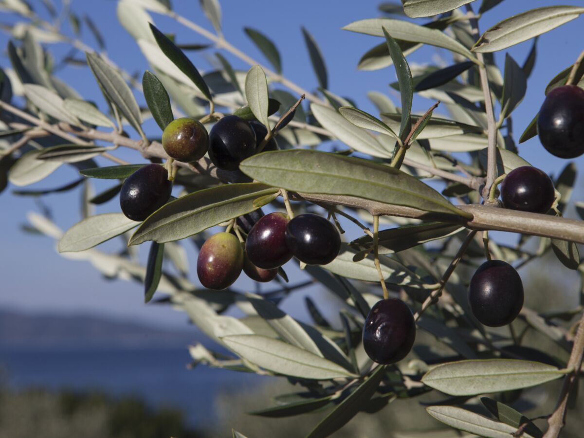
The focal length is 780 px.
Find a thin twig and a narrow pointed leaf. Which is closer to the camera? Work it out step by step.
Thin twig: pixel (446, 275), depth ~ 25.0 cm
Narrow pointed leaf: pixel (342, 178), depth ~ 20.5 cm
Compare the depths: 20.5 < 25.0
Closer to the camera: narrow pointed leaf
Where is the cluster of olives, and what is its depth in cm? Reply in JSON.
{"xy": [266, 249], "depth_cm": 23.7}
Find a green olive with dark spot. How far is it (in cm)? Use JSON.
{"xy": [220, 261], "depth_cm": 25.7}
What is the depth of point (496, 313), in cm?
24.3
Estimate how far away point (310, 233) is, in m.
0.228
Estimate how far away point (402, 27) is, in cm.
31.7
